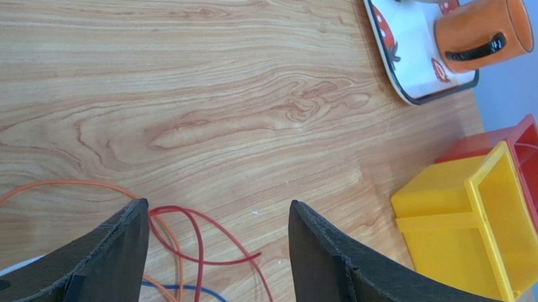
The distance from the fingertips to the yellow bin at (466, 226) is 28.4 cm.
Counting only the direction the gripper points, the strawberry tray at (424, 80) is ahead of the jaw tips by 31.0 cm.
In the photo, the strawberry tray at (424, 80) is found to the right of the gripper.
